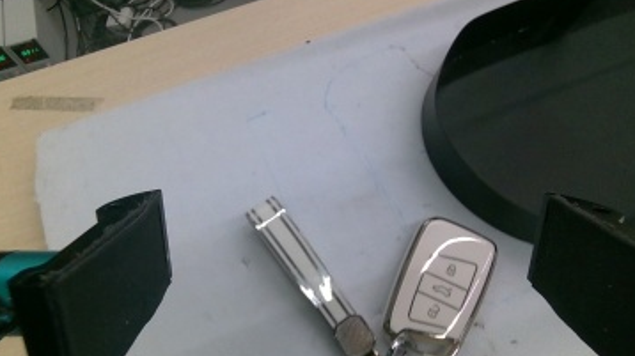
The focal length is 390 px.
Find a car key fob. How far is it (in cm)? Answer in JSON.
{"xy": [447, 264], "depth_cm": 18.5}
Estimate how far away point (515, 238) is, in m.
0.21
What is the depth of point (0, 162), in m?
0.26
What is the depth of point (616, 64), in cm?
26.0
